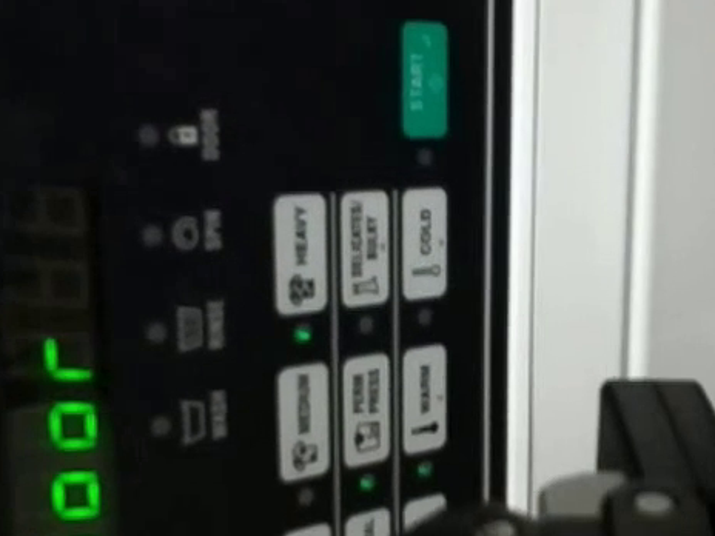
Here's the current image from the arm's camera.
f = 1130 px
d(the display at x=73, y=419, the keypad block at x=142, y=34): 0.068 m
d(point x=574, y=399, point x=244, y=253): 0.099 m
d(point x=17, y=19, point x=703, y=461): 0.128 m
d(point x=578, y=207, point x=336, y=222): 0.068 m
